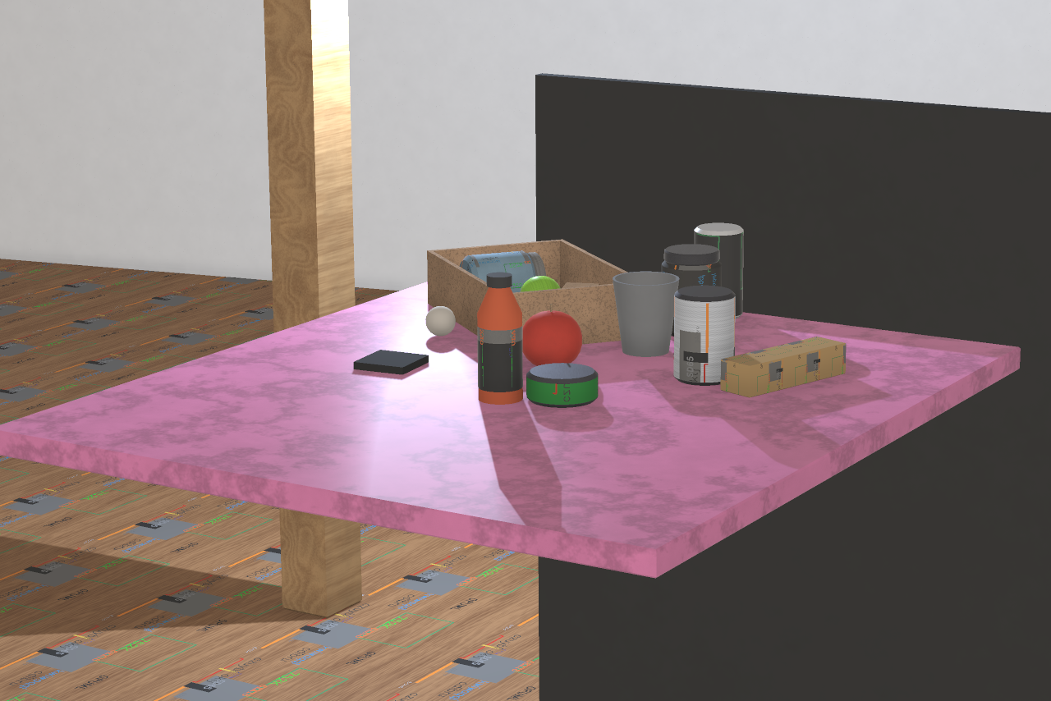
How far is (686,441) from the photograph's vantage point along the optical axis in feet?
9.696

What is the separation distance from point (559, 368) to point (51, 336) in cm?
390.7

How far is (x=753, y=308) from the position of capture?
3868 mm

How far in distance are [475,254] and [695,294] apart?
0.537m

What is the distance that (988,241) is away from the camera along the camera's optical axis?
3.650 metres

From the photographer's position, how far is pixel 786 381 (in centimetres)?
317.4

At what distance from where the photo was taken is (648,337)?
10.908 ft

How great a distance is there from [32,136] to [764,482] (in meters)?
5.206

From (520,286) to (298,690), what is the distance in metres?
1.121

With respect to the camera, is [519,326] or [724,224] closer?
[519,326]

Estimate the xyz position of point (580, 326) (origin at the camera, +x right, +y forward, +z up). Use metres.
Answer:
(0.070, 3.395, 0.031)

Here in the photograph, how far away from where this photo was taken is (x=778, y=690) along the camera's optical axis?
3982 mm

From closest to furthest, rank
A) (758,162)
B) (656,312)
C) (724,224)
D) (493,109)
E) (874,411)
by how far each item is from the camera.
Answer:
1. (874,411)
2. (656,312)
3. (724,224)
4. (758,162)
5. (493,109)

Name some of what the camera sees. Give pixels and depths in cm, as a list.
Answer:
- ball (440, 321): 343.0 cm
- can (562, 385): 308.7 cm

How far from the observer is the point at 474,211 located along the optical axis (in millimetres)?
7199

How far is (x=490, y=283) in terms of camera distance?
3095mm

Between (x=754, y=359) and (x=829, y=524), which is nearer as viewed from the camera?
(x=754, y=359)

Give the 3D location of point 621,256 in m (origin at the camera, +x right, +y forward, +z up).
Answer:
(0.144, 3.969, 0.142)
